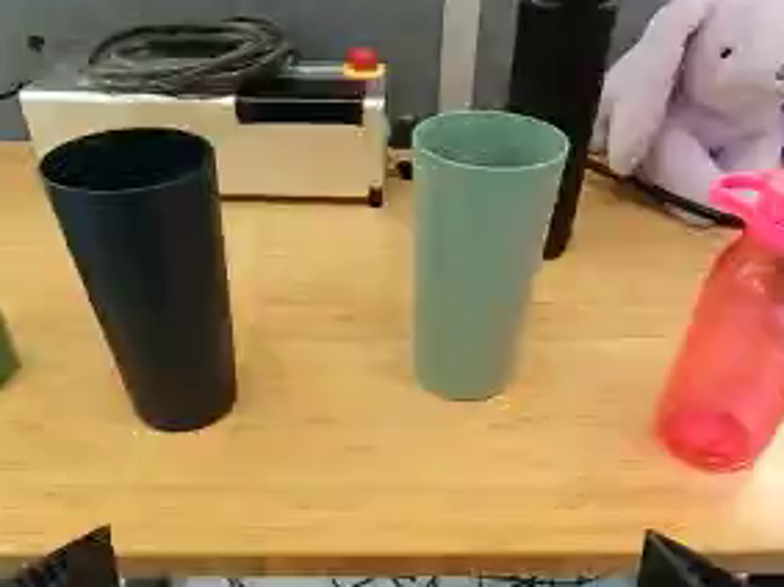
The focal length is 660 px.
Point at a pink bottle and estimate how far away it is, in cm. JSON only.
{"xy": [757, 328], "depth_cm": 34.4}
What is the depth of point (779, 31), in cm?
54.9
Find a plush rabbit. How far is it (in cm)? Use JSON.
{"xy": [746, 78], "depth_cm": 57.0}
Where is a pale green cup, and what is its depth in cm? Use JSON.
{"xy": [483, 258], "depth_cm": 37.7}
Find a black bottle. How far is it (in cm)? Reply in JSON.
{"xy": [569, 37], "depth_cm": 47.9}
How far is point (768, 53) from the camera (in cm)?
55.3
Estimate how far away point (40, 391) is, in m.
0.461
